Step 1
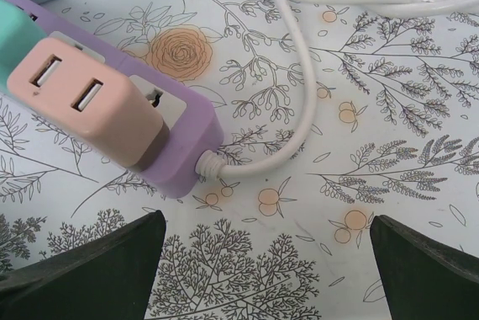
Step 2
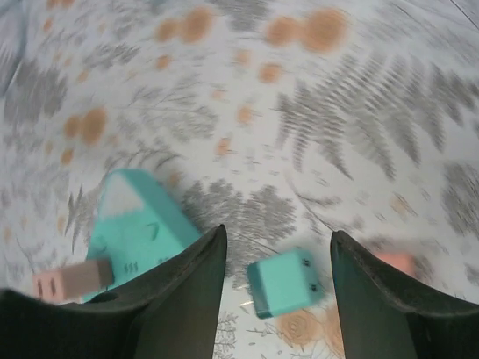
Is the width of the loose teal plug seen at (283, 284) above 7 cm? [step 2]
No
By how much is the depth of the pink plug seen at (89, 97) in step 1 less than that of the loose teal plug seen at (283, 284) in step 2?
13.1 cm
